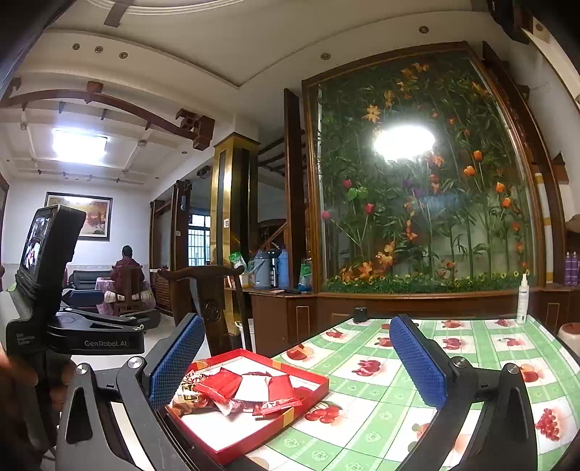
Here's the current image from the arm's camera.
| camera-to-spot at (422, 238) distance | 4.6 ft |
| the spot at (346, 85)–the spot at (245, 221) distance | 6.1 ft |
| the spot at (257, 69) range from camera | 5.7 ft |
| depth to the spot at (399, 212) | 4.9 ft |
